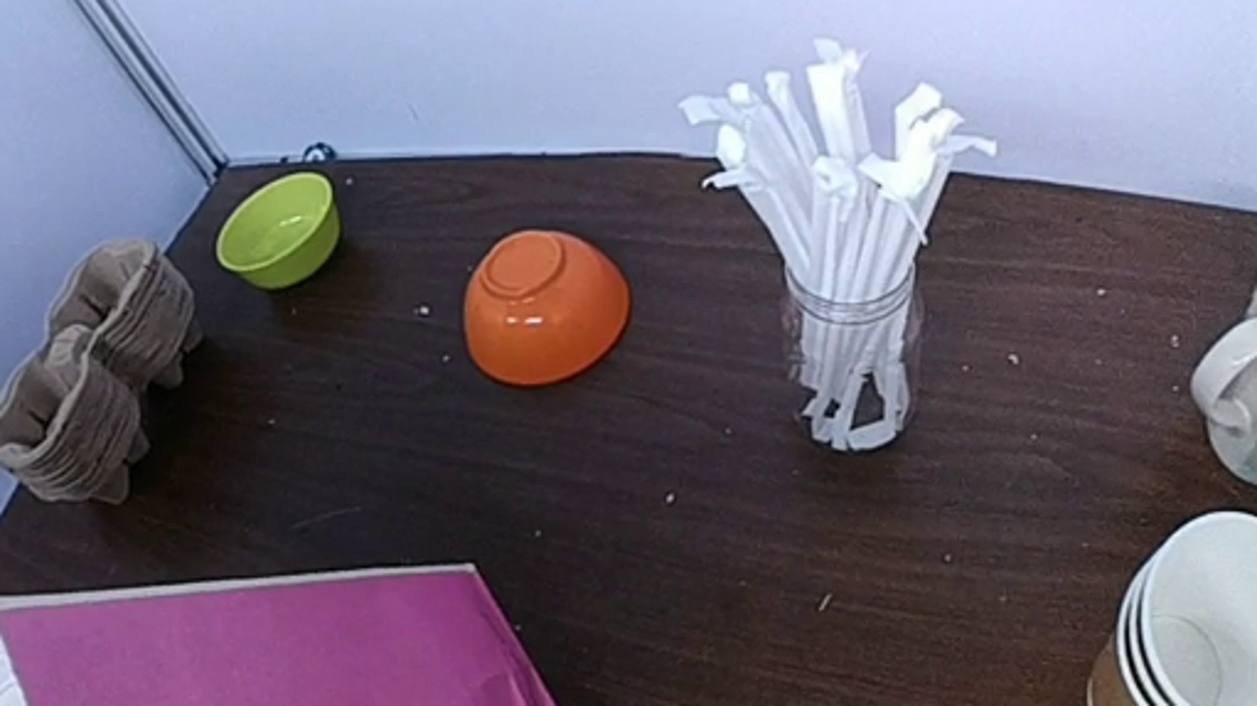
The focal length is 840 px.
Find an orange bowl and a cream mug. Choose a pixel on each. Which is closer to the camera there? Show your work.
Orange bowl: at (547, 293), depth ≈ 52.5 cm
Cream mug: at (1245, 360), depth ≈ 27.7 cm
Compare the depths: 27.7 < 52.5
Answer: cream mug
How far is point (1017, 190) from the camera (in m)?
0.513
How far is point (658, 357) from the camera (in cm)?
53.0
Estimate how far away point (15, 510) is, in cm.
65.8
